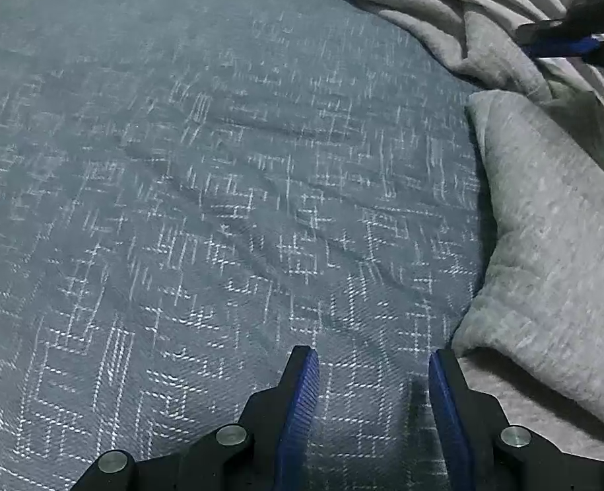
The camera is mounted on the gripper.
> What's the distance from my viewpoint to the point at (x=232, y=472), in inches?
2.9 inches
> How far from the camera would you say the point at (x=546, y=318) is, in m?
0.134 meters
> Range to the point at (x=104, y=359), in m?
0.129 meters
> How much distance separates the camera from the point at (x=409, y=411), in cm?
13.7 centimeters
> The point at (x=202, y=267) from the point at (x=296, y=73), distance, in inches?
6.5 inches
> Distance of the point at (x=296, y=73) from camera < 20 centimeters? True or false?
False
